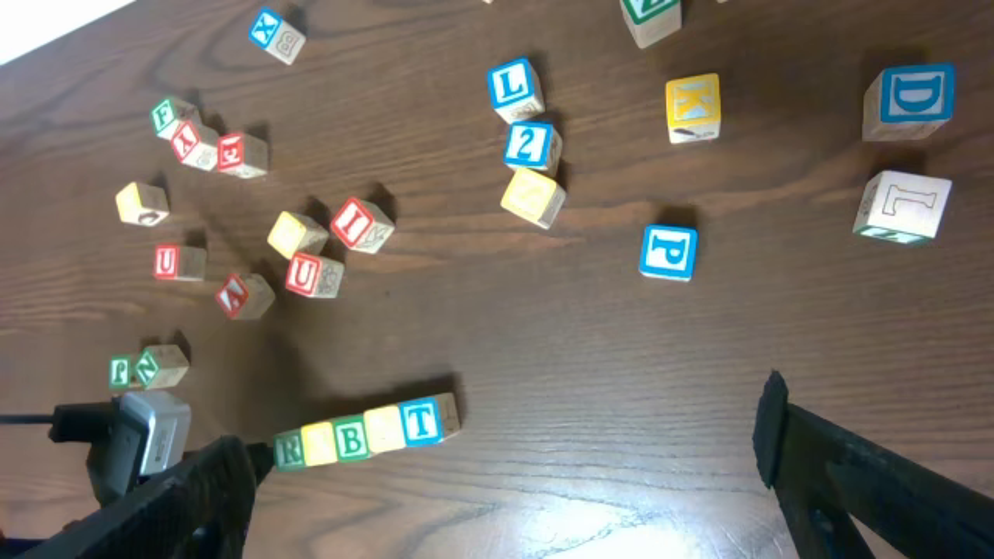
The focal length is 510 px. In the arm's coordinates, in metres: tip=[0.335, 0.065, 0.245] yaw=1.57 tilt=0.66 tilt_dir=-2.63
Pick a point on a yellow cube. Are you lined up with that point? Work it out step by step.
Yellow cube: pixel (533, 201)
Where the gripper would land, going straight down: (634, 380)
Gap right in the image ≈ -0.058 m
Gap up in the image ≈ 0.118 m
Image right, in the arm's axes = (cos(yaw), sin(yaw)) = (cos(1.57), sin(1.57)) = (0.001, 1.000)
Image up, in the arm's axes = (-sin(yaw), cos(yaw)) = (-1.000, 0.001)
Move = gap right · image right + gap up · image up = -0.058 · (0.001, 1.000) + 0.118 · (-1.000, 0.001) = (-0.118, -0.058) m
Goal = tip + move = (0.335, 0.065) + (-0.118, -0.058) = (0.217, 0.007) m
Length of the move = √((-0.118)² + (-0.058)²) = 0.131 m
Lined up (within 0.02 m)? 0.131 ≥ 0.02, so no
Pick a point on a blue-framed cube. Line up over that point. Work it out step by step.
Blue-framed cube: pixel (668, 258)
Where the gripper would land, going straight down: (634, 380)
Gap right in the image ≈ 0.026 m
Gap up in the image ≈ 0.074 m
Image right, in the arm's axes = (cos(yaw), sin(yaw)) = (cos(1.57), sin(1.57)) = (0.001, 1.000)
Image up, in the arm's axes = (-sin(yaw), cos(yaw)) = (-1.000, 0.001)
Move = gap right · image right + gap up · image up = 0.026 · (0.001, 1.000) + 0.074 · (-1.000, 0.001) = (-0.074, 0.026) m
Goal = tip + move = (0.335, 0.065) + (-0.074, 0.026) = (0.261, 0.091) m
Length of the move = √((-0.074)² + 0.026²) = 0.078 m
Lined up before moving (within 0.02 m)? 0.078 ≥ 0.02, so no
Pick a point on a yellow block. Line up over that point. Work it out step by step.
Yellow block: pixel (316, 434)
Where the gripper would land, going straight down: (634, 380)
Gap right in the image ≈ -0.233 m
Gap up in the image ≈ -0.045 m
Image right, in the arm's axes = (cos(yaw), sin(yaw)) = (cos(1.57), sin(1.57)) = (0.001, 1.000)
Image up, in the arm's axes = (-sin(yaw), cos(yaw)) = (-1.000, 0.001)
Move = gap right · image right + gap up · image up = -0.233 · (0.001, 1.000) + (-0.045) · (-1.000, 0.001) = (0.045, -0.233) m
Goal = tip + move = (0.335, 0.065) + (0.045, -0.233) = (0.380, -0.168) m
Length of the move = √(0.045² + (-0.233)²) = 0.237 m
Lined up before moving (within 0.02 m)? 0.237 ≥ 0.02, so no
